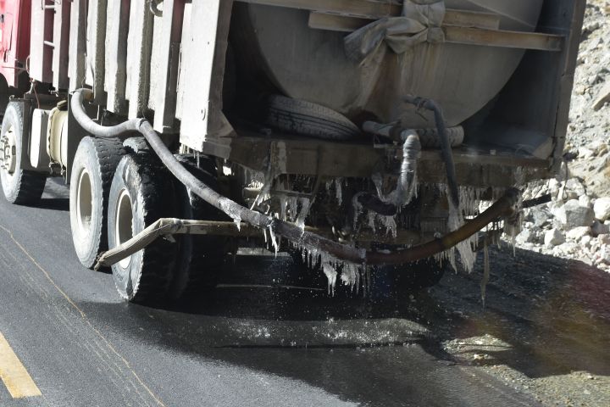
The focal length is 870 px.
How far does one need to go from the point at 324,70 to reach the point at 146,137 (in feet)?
4.17

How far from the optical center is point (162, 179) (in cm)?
605

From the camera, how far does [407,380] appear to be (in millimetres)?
5082

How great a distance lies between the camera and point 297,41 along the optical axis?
532 centimetres

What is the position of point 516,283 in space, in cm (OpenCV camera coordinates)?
(179, 68, 736)

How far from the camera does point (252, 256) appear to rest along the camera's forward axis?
7.88m

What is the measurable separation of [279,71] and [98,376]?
2105 mm

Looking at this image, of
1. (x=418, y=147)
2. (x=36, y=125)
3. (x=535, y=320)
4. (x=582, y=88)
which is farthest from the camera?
(x=582, y=88)

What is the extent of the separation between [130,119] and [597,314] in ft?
12.5

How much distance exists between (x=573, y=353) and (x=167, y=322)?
107 inches

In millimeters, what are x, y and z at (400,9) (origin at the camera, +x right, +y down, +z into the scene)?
(587, -1192, 5352)

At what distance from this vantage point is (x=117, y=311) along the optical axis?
600 cm

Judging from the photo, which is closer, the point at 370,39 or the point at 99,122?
the point at 370,39

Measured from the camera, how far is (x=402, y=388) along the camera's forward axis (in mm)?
4941

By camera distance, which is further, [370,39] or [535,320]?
[535,320]

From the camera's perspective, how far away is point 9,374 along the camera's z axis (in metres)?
4.78

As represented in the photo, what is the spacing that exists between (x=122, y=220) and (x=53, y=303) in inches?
32.2

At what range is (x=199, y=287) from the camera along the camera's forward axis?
6.15 m

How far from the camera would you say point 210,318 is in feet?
19.7

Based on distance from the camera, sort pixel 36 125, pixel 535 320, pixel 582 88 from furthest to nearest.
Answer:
pixel 582 88, pixel 36 125, pixel 535 320

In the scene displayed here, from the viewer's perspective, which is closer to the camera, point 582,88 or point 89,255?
point 89,255

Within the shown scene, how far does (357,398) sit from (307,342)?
0.98m

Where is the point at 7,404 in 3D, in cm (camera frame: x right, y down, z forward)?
(-151, 102, 441)
